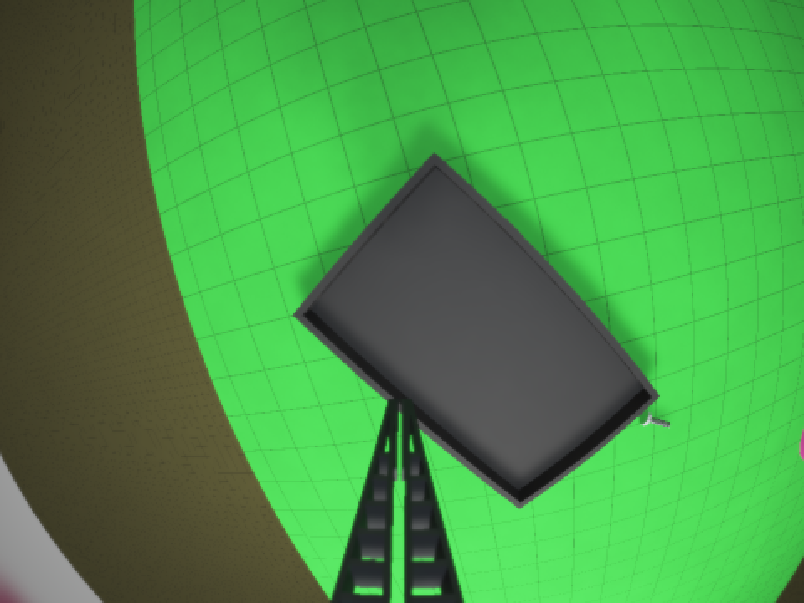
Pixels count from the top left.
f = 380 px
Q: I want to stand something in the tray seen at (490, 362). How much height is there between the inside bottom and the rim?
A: 12 millimetres
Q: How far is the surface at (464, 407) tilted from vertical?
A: 90 deg
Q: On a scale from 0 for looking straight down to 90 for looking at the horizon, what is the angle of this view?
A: 15 deg
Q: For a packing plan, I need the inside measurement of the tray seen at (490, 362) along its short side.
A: 102 millimetres
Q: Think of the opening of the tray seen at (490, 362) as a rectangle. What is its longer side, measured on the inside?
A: 174 millimetres
